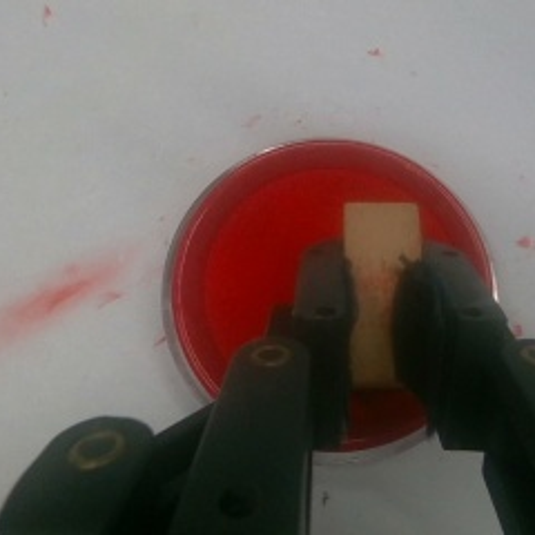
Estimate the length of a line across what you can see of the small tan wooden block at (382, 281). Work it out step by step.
Real size ≈ 3.5 cm
Opposite edges: (382, 203), (382, 386)
Size in the image = 386 - 203 = 183 px
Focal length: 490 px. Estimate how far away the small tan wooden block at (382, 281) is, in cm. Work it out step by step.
Depth = focal length × real size / size in the image = 490 × 3.5 / 183 = 9.4 cm
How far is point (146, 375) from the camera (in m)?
0.118
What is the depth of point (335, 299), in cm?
7.8
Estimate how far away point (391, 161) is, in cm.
12.4
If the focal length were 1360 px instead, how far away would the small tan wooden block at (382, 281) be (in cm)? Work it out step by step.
Depth = focal length × real size / size in the image = 1360 × 3.5 / 183 = 26.0 cm
